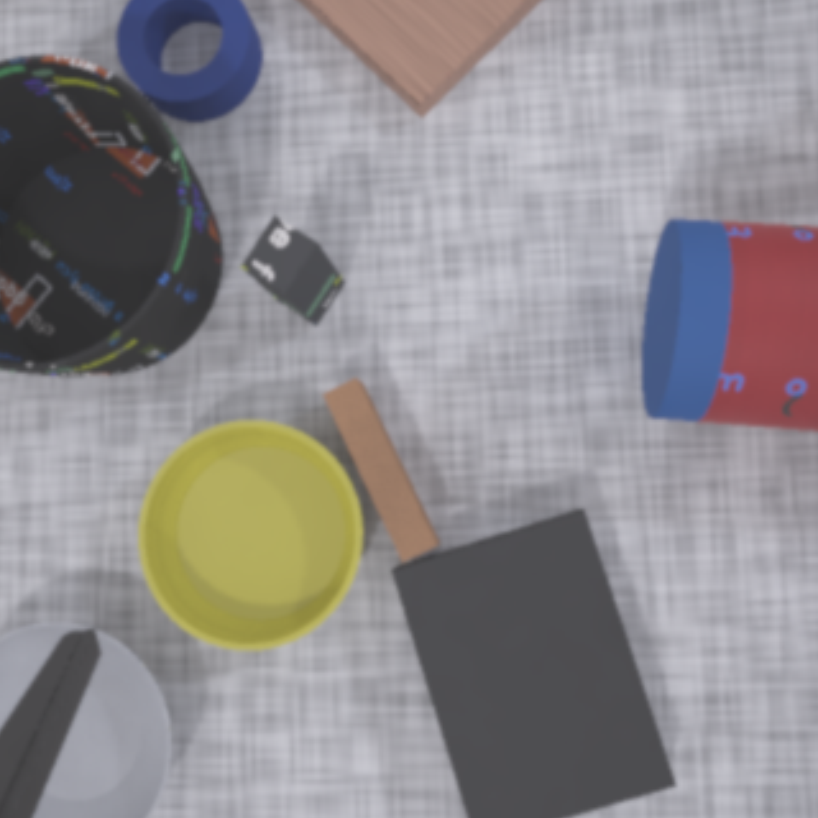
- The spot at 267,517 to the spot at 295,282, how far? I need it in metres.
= 0.095
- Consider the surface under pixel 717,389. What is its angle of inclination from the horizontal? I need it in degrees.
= 51
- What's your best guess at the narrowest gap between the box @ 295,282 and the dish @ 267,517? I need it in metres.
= 0.041
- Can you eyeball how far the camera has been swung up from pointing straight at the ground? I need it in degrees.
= 8
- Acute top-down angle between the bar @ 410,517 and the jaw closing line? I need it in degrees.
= 66
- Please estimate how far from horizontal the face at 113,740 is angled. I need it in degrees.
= 0
